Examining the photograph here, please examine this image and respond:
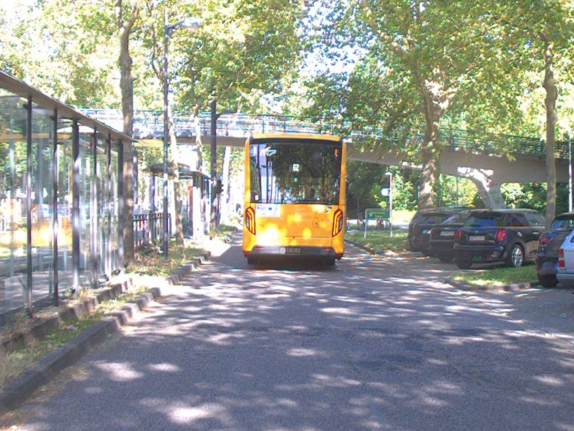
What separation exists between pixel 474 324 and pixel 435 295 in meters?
4.85

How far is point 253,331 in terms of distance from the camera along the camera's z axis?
12289 mm

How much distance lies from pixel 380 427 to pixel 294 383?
1847 millimetres

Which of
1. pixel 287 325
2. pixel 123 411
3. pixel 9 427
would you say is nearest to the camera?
pixel 9 427

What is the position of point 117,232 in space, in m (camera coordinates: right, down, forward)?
(-2.92, 0.28, 16.85)

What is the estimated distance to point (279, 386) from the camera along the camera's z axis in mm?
8524

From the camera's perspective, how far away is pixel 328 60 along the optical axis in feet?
135

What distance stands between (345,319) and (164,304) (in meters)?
3.39

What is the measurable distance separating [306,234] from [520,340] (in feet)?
39.6

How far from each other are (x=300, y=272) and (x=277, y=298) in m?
7.04

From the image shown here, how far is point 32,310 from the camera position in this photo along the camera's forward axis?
11029 millimetres

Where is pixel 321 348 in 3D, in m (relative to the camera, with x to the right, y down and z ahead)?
(0.39, 1.42, 10.95)

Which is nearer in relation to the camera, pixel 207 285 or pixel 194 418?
pixel 194 418

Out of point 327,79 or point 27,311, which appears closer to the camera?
point 27,311

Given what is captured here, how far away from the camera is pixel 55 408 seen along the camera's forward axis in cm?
750

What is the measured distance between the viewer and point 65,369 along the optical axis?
9093mm

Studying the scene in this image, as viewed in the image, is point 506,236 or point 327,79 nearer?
point 506,236

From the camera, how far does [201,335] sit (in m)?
11.9

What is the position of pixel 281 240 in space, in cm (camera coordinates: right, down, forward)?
(-13, 57, 2347)

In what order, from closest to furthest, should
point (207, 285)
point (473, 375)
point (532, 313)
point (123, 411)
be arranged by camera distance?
point (123, 411), point (473, 375), point (532, 313), point (207, 285)

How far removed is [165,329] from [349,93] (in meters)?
34.8

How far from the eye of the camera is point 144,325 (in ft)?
41.7

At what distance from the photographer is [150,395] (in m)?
8.09
